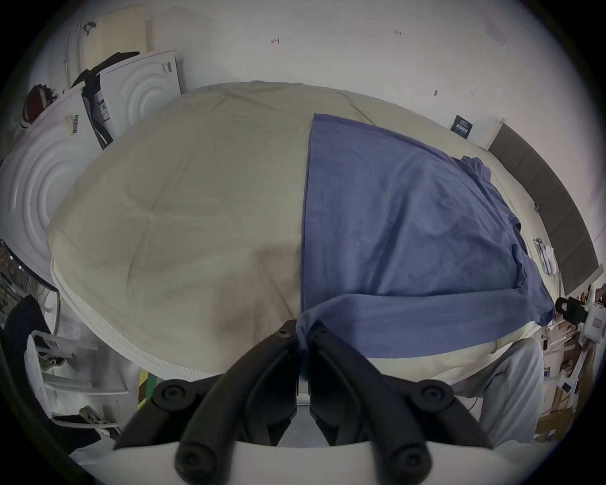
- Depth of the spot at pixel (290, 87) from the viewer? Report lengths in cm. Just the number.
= 57.8
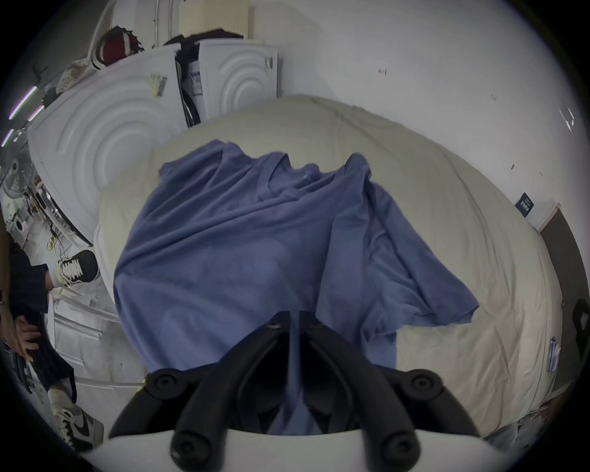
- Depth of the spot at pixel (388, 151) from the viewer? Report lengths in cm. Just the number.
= 35.0
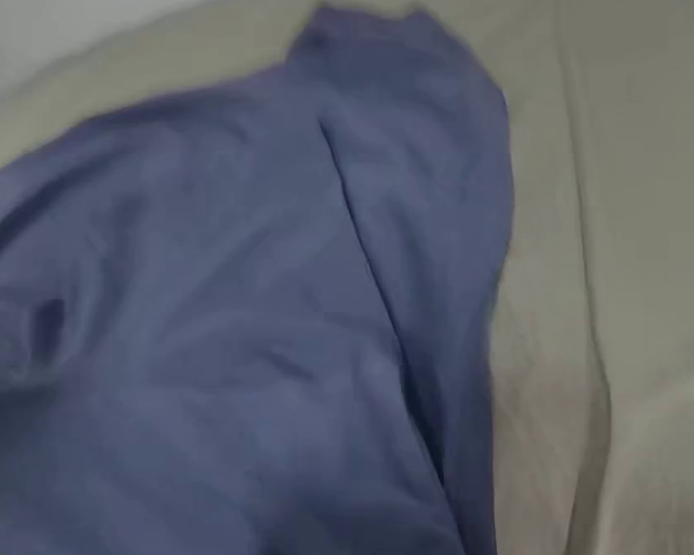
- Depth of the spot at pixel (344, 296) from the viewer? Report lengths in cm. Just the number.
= 21.2
